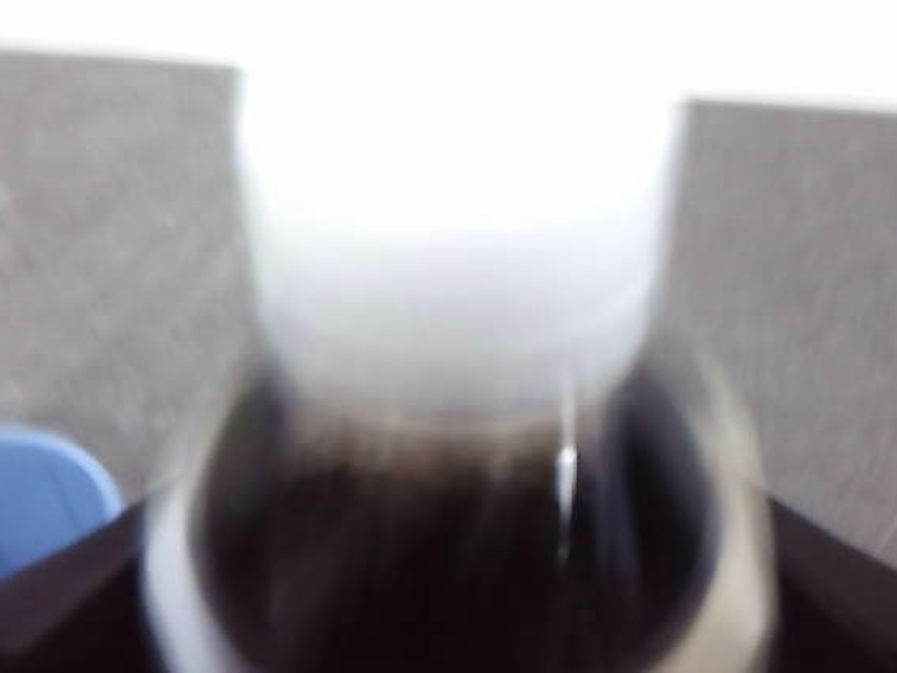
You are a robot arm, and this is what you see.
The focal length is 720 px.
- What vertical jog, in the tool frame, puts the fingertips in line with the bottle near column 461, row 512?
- For the arm to point straight at the bottle near column 461, row 512, its up/down shift in the gripper frame is 11 cm down.
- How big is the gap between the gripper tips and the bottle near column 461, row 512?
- The fingertips are 17 cm from the bottle near column 461, row 512.
